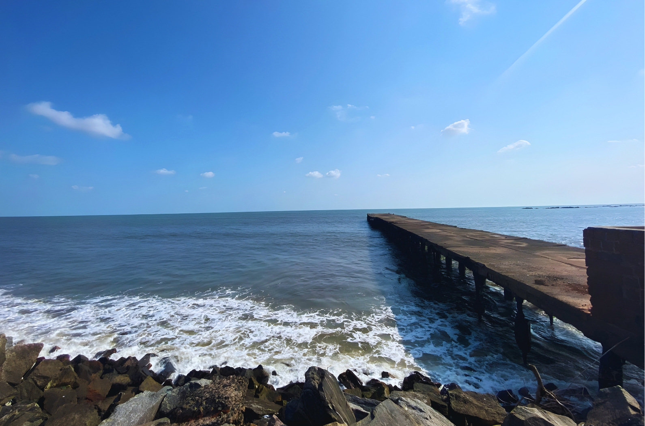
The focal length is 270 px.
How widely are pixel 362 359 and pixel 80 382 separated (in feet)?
20.3

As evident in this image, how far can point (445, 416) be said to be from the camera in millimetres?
4477

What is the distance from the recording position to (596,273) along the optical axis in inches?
176

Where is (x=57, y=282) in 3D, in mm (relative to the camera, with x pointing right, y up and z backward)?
(-14093, -3720, -14281)

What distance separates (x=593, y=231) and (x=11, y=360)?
11.9 metres

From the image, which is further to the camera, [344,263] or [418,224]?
[418,224]

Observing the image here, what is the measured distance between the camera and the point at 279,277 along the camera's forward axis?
1477 cm

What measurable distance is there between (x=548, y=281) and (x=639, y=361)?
2.84 m

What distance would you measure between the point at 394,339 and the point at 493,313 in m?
4.71

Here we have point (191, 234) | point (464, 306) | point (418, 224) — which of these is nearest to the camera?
point (464, 306)

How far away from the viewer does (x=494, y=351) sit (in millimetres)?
7191

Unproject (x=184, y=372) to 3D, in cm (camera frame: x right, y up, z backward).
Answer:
(-324, -374, -631)

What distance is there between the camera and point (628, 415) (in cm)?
336

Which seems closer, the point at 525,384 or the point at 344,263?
the point at 525,384

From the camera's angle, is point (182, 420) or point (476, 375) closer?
point (182, 420)

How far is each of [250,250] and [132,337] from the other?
54.9ft

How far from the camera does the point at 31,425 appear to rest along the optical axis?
420 centimetres

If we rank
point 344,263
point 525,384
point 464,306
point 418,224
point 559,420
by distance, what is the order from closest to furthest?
point 559,420 < point 525,384 < point 464,306 < point 344,263 < point 418,224

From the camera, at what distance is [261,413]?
4.38 m

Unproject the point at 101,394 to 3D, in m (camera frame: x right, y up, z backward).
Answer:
(-4.37, -3.58, -5.30)

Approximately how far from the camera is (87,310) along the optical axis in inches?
402

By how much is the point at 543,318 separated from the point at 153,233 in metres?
53.5

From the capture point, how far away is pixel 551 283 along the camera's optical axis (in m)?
6.63
